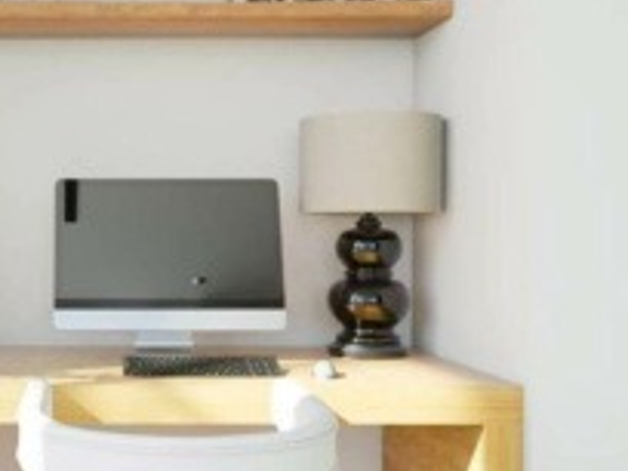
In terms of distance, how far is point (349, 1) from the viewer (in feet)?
10.6

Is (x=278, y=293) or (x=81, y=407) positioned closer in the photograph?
(x=81, y=407)

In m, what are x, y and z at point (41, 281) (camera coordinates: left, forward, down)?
(0.72, 3.47, 0.12)

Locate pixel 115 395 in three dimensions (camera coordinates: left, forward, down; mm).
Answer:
(409, 2694, 330)

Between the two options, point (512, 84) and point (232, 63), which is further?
point (232, 63)

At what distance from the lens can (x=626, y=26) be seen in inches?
108

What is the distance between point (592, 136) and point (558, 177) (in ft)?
0.33

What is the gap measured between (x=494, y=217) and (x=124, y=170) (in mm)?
1045

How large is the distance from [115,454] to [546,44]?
139 centimetres

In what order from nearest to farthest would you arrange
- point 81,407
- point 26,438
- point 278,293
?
point 26,438 < point 81,407 < point 278,293

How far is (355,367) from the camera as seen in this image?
3013 millimetres

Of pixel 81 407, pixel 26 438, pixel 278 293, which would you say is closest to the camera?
pixel 26 438

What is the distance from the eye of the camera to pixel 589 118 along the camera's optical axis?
2712 mm

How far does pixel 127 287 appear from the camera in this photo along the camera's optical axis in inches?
125

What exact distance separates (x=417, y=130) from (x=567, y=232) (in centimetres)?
61

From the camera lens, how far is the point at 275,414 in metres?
2.50

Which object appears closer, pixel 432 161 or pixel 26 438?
pixel 26 438

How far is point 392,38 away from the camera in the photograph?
11.8ft

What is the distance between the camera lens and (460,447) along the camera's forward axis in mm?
2895

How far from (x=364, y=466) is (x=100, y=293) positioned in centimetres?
93

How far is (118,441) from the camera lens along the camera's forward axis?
167 cm

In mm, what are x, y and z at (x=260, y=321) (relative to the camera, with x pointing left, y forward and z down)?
(132, 3192, 207)

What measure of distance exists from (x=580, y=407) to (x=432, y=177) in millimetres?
747
